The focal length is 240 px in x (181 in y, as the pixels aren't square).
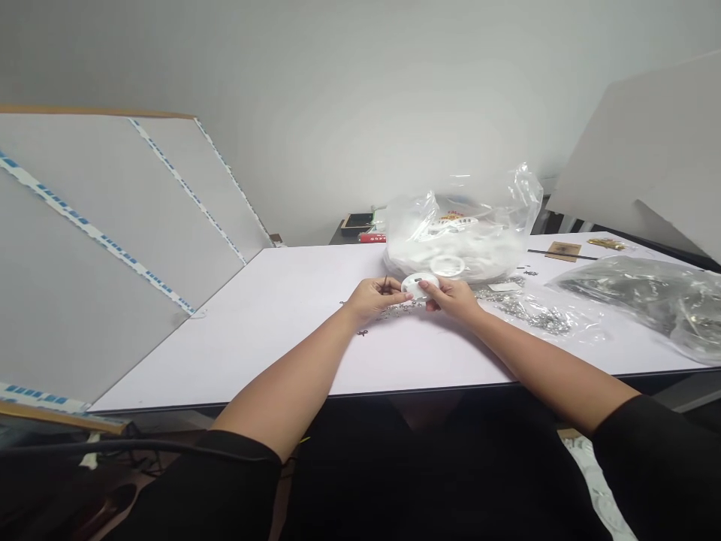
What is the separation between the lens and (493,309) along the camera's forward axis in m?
0.432

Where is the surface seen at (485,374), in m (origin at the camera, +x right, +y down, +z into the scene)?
(0.185, 0.205, 0.326)

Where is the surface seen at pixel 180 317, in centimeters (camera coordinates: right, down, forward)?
(-36.2, 12.8, 55.2)

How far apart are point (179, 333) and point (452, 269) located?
557 millimetres

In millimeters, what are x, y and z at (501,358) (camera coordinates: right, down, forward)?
(202, 167, 311)

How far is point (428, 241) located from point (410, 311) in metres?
0.195

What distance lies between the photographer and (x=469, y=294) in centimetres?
36.2

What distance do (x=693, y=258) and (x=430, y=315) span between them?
84.4cm

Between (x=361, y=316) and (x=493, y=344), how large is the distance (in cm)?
20.5

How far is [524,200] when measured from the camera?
13.42 inches

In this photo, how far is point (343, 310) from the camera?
1.247ft

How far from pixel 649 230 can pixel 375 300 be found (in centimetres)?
99.1

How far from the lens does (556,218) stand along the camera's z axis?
1.363 m

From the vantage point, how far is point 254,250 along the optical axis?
2.728 feet

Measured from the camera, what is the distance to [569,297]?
0.433 metres

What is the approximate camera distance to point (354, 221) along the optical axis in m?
1.423

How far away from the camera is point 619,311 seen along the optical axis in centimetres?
37.5
